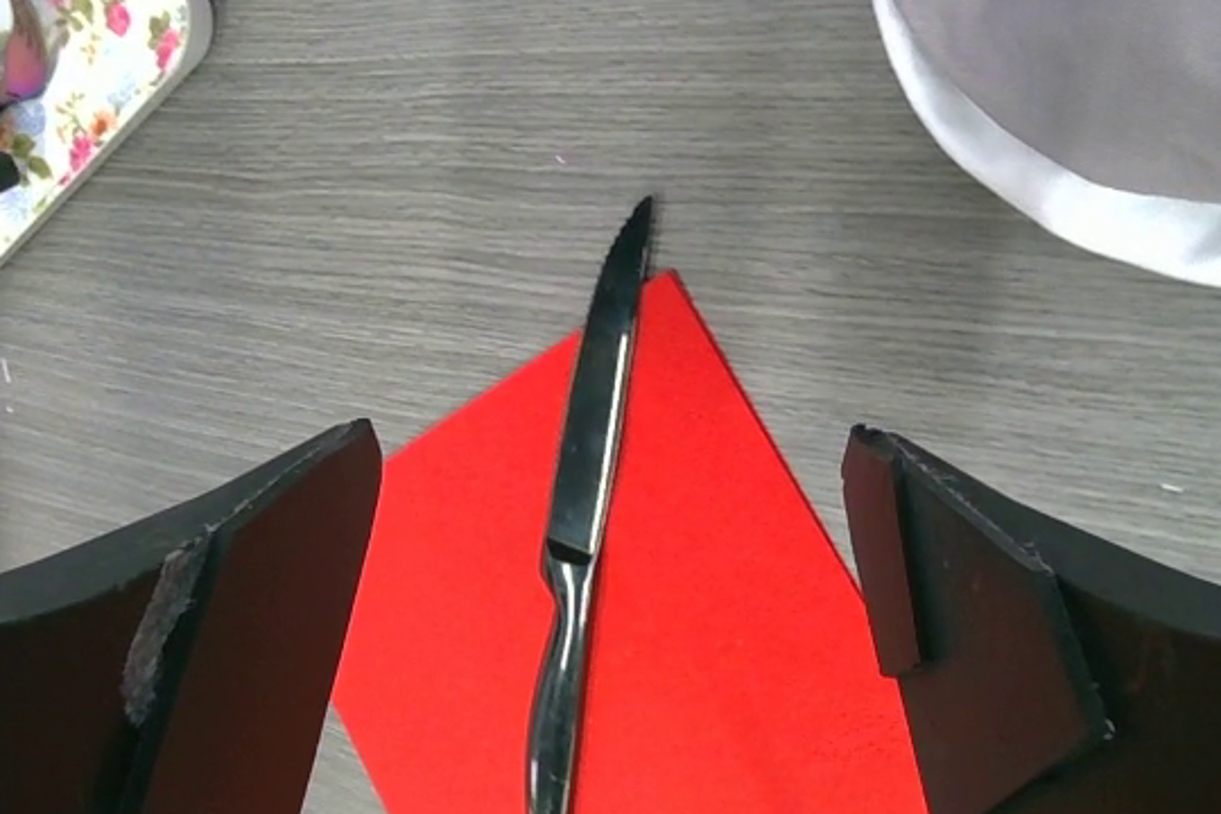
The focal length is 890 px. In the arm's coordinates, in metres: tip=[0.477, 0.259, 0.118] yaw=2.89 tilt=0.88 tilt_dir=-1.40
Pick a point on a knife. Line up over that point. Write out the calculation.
Knife: pixel (607, 347)
Going straight down, the gripper lands at: (778, 381)
Gap right in the picture ≈ -0.048 m
Gap up in the picture ≈ 0.007 m
Picture right, in the arm's axes = (cos(yaw), sin(yaw)) = (cos(2.89), sin(2.89)) = (-0.969, 0.249)
Picture up, in the arm's axes = (-sin(yaw), cos(yaw)) = (-0.249, -0.969)
Move = gap right · picture right + gap up · picture up = -0.048 · (-0.969, 0.249) + 0.007 · (-0.249, -0.969) = (0.045, -0.019) m
Goal = tip + move = (0.477, 0.259) + (0.045, -0.019) = (0.522, 0.240) m
Length of the move = √(0.045² + (-0.019)²) = 0.049 m
Lined up to begin with (within 0.02 m)? 0.049 ≥ 0.02, so no
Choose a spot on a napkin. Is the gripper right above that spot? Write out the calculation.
Napkin: pixel (747, 758)
Going straight down, the gripper lands at: (778, 381)
Gap right in the picture ≈ -0.008 m
Gap up in the picture ≈ -0.112 m
Picture right, in the arm's axes = (cos(yaw), sin(yaw)) = (cos(2.89), sin(2.89)) = (-0.969, 0.249)
Picture up, in the arm's axes = (-sin(yaw), cos(yaw)) = (-0.249, -0.969)
Move = gap right · picture right + gap up · picture up = -0.008 · (-0.969, 0.249) + (-0.112) · (-0.249, -0.969) = (0.036, 0.107) m
Goal = tip + move = (0.477, 0.259) + (0.036, 0.107) = (0.513, 0.366) m
Length of the move = √(0.036² + 0.107²) = 0.113 m
Lined up (within 0.02 m)? 0.113 ≥ 0.02, so no
